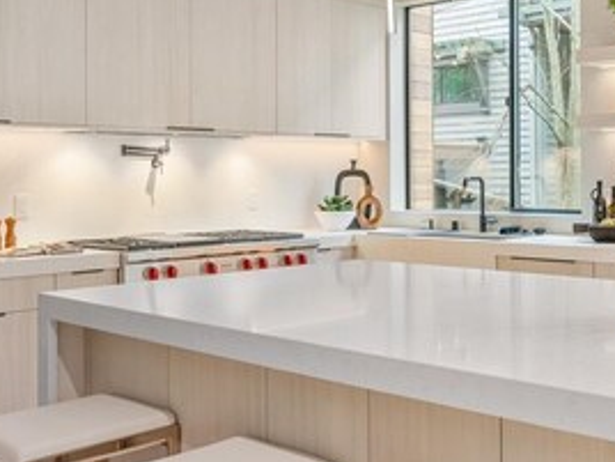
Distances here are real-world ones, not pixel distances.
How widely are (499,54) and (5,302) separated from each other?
3.23 meters

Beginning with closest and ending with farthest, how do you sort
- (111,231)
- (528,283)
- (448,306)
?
(448,306), (528,283), (111,231)

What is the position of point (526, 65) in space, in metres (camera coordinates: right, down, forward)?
(1.39, -1.05, 5.37)

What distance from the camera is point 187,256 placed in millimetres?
4627

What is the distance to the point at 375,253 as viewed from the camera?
5281 millimetres

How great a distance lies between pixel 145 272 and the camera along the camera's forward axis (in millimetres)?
4414

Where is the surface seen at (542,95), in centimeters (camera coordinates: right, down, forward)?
(147, -85, 532)

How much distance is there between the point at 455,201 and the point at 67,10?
2.71 metres

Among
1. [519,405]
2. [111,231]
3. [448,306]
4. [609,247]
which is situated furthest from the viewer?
[111,231]

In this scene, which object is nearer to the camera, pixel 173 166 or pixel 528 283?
pixel 528 283

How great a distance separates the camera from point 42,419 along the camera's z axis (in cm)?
241

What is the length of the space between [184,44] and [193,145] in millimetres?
724

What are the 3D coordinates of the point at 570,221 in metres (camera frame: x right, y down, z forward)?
(1.57, -0.05, 5.07)

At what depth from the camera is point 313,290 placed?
2.55 metres

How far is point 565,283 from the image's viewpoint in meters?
2.53

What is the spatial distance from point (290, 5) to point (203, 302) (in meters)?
3.42

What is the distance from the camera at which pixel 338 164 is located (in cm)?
619

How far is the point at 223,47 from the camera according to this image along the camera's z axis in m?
5.10

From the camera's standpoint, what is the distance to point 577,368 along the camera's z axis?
145 centimetres

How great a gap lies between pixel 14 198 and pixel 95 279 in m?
0.74

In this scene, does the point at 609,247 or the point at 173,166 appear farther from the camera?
the point at 173,166

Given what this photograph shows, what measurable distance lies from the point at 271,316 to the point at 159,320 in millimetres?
265

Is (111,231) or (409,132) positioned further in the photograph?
(409,132)
